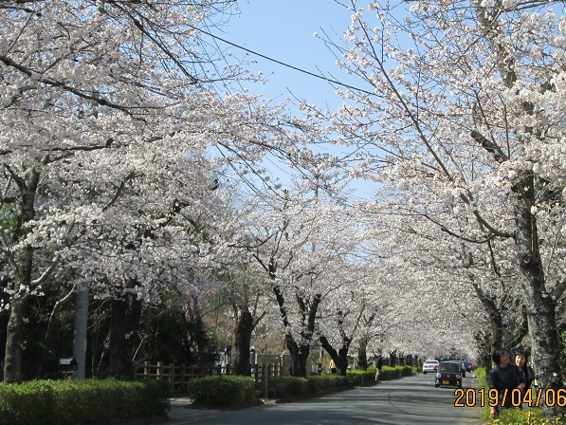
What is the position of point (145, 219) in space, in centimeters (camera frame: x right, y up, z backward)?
(-354, -18, -1916)

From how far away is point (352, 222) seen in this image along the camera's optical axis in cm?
2232

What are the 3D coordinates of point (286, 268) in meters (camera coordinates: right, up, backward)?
(0.17, -2.38, -31.27)

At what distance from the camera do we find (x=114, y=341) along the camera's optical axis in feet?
70.2

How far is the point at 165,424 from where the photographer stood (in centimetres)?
1900

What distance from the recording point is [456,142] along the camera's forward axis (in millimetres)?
11530

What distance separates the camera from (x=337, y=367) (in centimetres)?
4566

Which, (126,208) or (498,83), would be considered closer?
(498,83)

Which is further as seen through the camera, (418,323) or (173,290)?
(418,323)

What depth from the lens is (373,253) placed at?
24.4 m

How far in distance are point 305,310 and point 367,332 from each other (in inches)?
697

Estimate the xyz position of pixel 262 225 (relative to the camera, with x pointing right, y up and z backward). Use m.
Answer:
(-0.83, -0.51, -29.75)

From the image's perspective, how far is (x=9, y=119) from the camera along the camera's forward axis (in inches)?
433

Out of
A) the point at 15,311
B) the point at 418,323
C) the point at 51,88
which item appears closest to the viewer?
the point at 51,88

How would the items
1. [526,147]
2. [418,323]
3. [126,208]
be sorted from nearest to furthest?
[526,147], [126,208], [418,323]

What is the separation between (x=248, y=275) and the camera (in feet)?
92.8

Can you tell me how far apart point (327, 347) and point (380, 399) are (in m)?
8.64

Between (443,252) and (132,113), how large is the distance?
42.1ft

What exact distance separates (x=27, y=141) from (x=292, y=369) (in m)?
25.7

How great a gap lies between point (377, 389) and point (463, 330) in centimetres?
731

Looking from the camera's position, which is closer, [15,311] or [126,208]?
[15,311]

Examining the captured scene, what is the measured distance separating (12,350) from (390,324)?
128 feet

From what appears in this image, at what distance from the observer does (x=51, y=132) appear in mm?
12506
